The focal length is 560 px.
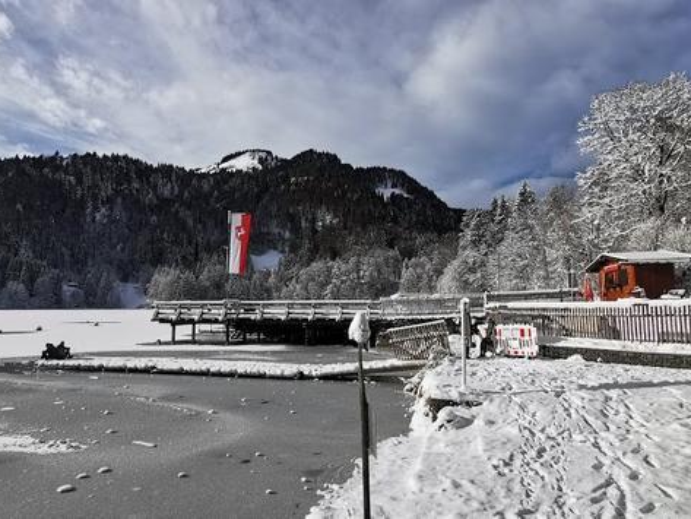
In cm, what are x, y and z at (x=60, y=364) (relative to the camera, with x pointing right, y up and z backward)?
(-1198, -442, -2256)

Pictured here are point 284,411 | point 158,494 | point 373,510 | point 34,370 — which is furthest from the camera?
point 34,370

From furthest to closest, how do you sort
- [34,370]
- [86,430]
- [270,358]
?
[270,358] > [34,370] > [86,430]

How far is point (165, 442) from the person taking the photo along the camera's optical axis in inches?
406

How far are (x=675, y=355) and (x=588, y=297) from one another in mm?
17954

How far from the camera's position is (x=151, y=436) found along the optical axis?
10820mm

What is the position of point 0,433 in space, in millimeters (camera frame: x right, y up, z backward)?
(-7038, -3549, -10868)

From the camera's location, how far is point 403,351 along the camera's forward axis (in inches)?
901

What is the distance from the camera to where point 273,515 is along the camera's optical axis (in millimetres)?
6588

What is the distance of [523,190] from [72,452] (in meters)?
59.8

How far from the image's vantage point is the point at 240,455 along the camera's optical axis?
943 centimetres

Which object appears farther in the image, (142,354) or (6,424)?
(142,354)

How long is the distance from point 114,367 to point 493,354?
14.6 meters

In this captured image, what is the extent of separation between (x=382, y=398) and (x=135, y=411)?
21.3ft

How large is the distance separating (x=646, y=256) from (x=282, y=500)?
25.9m

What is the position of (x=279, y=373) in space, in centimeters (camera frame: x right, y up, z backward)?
(-240, -410, -1987)

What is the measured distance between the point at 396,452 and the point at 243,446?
315 centimetres

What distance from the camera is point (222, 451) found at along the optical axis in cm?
971

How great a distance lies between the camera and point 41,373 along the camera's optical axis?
21.4m

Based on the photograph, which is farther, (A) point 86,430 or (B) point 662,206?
(B) point 662,206

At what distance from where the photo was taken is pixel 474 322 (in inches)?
1049

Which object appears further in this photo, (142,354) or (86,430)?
(142,354)

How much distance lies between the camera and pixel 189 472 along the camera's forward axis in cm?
831
